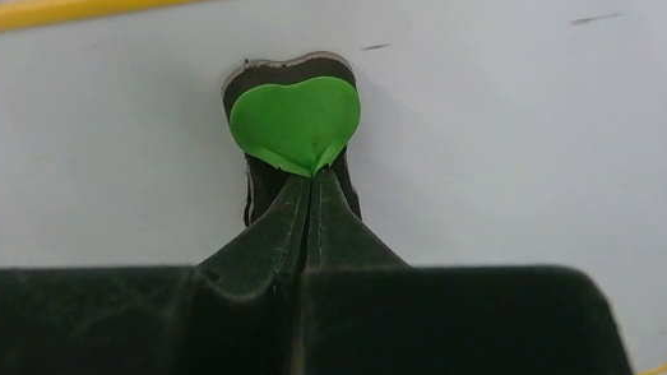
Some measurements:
[INFO] forward gap from the jaw tips along the tool axis to the whiteboard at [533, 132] (millimetres): 21
[INFO] the whiteboard left-right offset relative to the gripper (millimetres; positive means left): -72
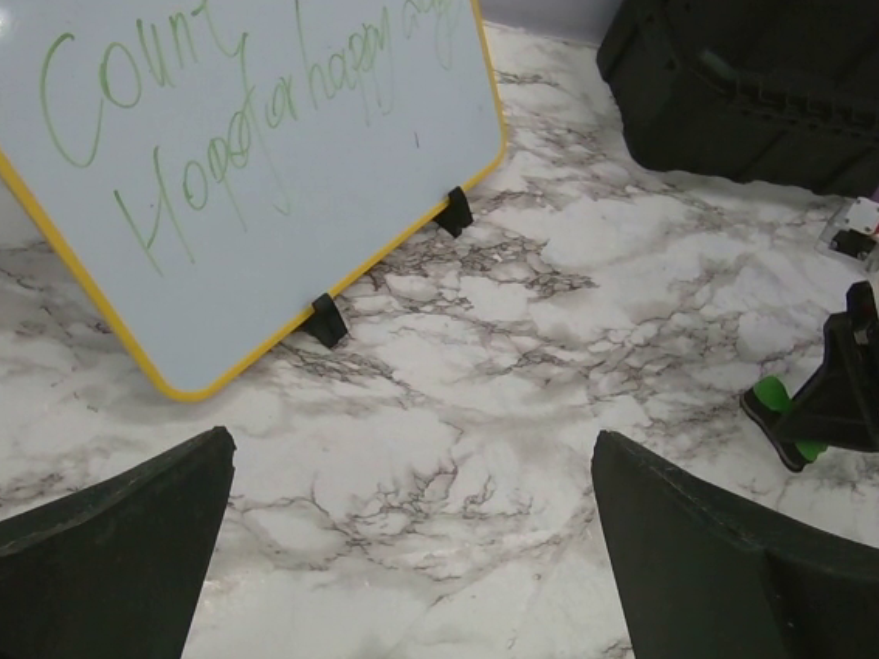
[INFO] forward gap from the jaw tips along the tool axis to the whiteboard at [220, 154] (millimetres): 220
[INFO] the whiteboard left-right offset relative to the gripper (millimetres; positive means left): +111
